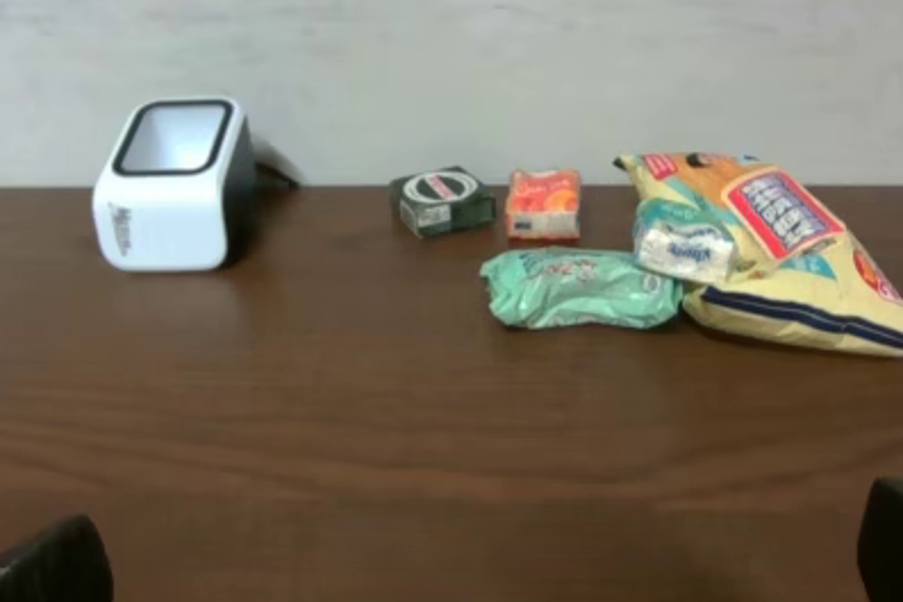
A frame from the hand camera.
To fit around the small dark green box at column 442, row 201, the fingers should spread 6.9 cm.
The real width of the teal packet at column 558, row 287 is roughly 4.1 cm.
From the camera's viewpoint, the farther of the orange box at column 544, row 201 and the teal packet at column 558, row 287 is the orange box.
The white barcode scanner at column 176, row 185 measures 10.4 cm across.
In terms of distance to the camera, between the yellow snack bag at column 806, row 296 and the small dark green box at column 442, row 201 the larger belongs to the small dark green box.
The overall length of the teal packet at column 558, row 287 works out to 10.5 cm.
